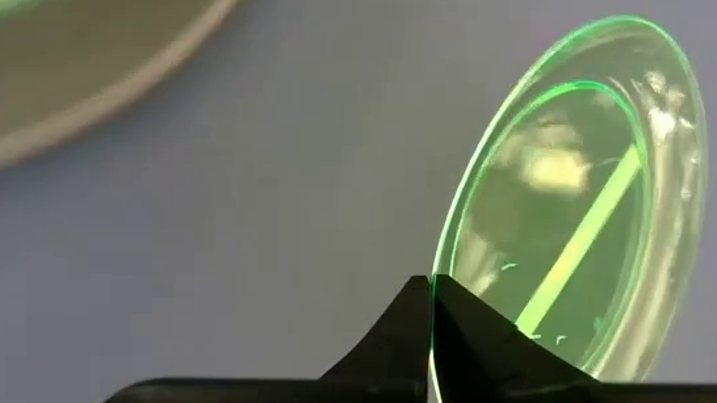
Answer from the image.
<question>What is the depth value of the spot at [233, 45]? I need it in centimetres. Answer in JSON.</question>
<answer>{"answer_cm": 13.7}</answer>
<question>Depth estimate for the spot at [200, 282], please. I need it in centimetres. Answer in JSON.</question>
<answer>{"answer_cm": 12.6}</answer>
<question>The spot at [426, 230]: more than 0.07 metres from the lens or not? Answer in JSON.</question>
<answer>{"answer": true}</answer>
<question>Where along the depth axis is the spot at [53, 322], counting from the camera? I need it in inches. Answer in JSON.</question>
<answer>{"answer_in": 4.4}</answer>
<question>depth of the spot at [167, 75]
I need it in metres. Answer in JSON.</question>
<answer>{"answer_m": 0.128}</answer>
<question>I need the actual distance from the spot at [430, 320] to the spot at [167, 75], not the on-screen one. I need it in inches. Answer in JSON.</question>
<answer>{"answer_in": 4.1}</answer>
